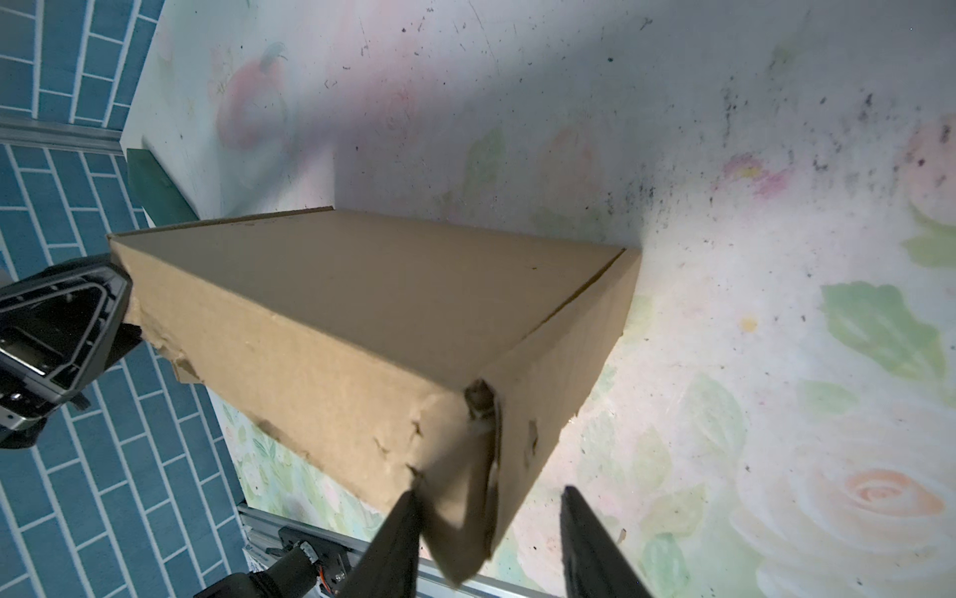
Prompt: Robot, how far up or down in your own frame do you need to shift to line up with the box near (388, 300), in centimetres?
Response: 3.9 up

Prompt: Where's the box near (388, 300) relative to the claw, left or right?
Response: left

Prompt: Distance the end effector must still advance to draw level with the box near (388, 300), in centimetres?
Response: 4.5

